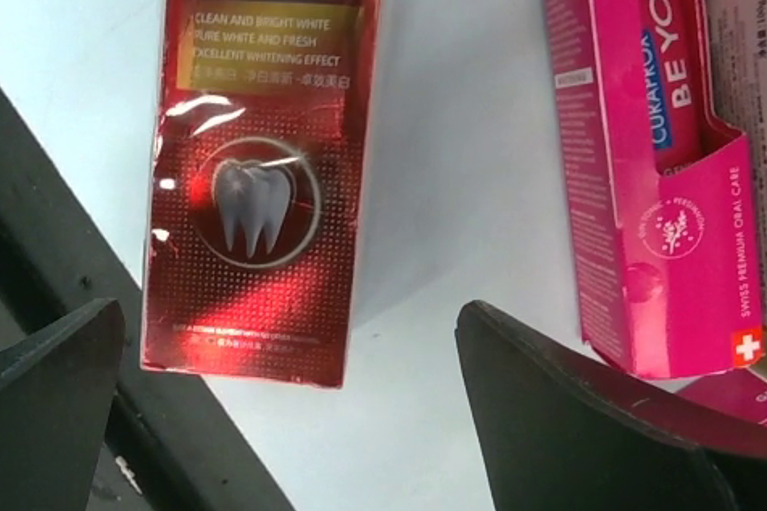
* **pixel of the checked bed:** Not in this picture.
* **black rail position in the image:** (12, 182)
